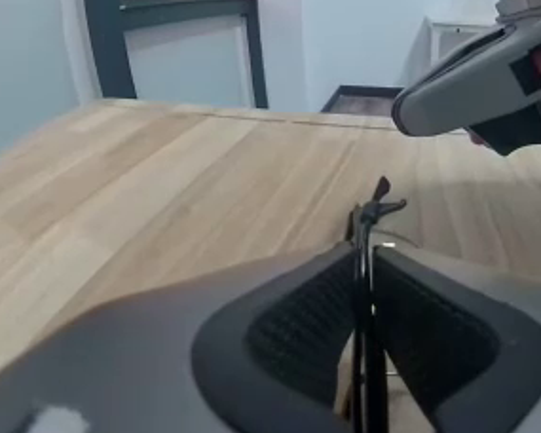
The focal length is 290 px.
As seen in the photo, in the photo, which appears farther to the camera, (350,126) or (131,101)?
(131,101)

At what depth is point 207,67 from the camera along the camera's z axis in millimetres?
1256

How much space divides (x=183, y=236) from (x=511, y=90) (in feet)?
0.705

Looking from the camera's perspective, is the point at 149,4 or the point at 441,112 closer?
the point at 441,112

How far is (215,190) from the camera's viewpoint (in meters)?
0.243

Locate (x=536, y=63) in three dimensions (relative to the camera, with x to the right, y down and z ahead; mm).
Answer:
(121, -62, 80)

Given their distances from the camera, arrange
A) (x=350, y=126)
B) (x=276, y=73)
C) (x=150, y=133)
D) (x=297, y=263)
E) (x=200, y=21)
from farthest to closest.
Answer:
1. (x=276, y=73)
2. (x=200, y=21)
3. (x=150, y=133)
4. (x=350, y=126)
5. (x=297, y=263)

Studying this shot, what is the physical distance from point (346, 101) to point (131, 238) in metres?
2.457

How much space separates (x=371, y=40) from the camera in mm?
1987

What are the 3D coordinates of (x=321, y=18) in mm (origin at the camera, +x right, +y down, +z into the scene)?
(284, -1315, 1591)

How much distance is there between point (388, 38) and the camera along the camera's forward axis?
1915 millimetres

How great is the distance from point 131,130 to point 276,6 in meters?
1.349

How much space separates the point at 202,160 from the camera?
283mm

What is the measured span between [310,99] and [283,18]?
526 mm

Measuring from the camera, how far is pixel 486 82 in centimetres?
9.6

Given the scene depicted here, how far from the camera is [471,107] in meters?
0.107

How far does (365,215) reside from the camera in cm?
18.8

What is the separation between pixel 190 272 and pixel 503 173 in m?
0.244

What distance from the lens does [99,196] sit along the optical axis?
0.256 m

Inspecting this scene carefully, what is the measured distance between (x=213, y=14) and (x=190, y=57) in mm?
227

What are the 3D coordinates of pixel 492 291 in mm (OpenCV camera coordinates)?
(54, 24, 62)

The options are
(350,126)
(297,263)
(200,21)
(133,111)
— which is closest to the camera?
(297,263)

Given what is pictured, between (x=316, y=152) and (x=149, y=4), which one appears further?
(x=149, y=4)
